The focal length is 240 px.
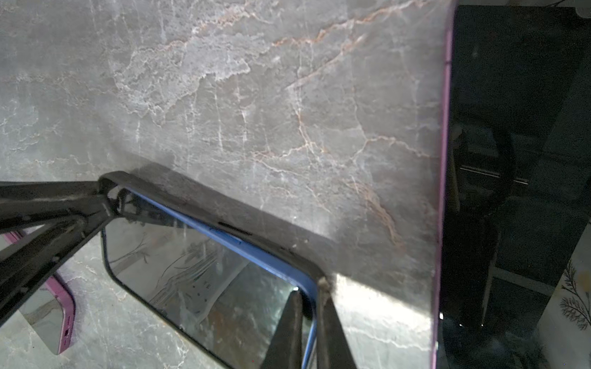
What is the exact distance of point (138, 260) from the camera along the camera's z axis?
161 millimetres

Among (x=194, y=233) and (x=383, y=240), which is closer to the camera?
(x=383, y=240)

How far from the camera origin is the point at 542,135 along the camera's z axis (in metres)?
0.063

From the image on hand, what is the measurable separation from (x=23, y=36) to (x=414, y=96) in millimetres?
269

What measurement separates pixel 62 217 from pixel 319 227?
13.5 cm

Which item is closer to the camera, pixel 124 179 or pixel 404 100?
pixel 404 100

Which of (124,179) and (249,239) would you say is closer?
(249,239)

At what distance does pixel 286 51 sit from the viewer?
9.8 cm

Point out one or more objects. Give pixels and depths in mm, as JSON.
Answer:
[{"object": "phone", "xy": [199, 286], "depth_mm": 142}]

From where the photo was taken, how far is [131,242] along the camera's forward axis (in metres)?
0.160

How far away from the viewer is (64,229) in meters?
0.139

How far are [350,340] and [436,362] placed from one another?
0.035 metres

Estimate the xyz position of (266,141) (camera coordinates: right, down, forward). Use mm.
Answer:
(-13, -19, 111)

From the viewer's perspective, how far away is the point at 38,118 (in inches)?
7.61

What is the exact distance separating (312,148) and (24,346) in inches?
16.20

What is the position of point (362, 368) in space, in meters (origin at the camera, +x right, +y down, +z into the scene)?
(0.031, 0.078, 0.114)

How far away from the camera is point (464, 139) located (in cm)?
7.1

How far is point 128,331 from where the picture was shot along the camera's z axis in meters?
0.197
